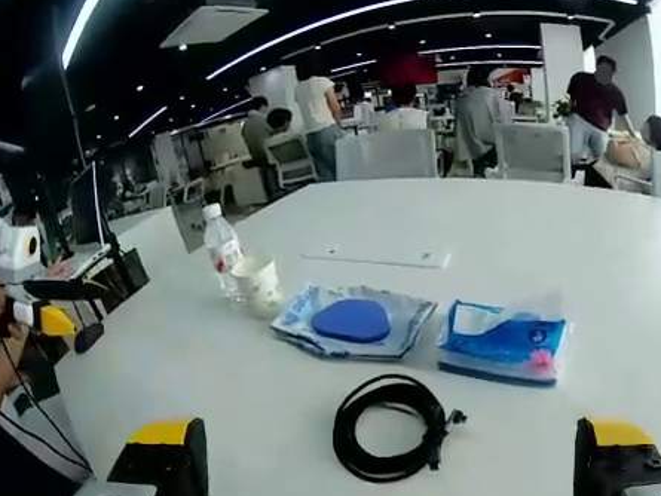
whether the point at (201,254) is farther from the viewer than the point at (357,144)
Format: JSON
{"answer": false}
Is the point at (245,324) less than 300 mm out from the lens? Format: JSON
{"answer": false}
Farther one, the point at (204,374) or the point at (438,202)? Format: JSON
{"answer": "point at (438,202)"}
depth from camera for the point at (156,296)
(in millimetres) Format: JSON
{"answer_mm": 707}
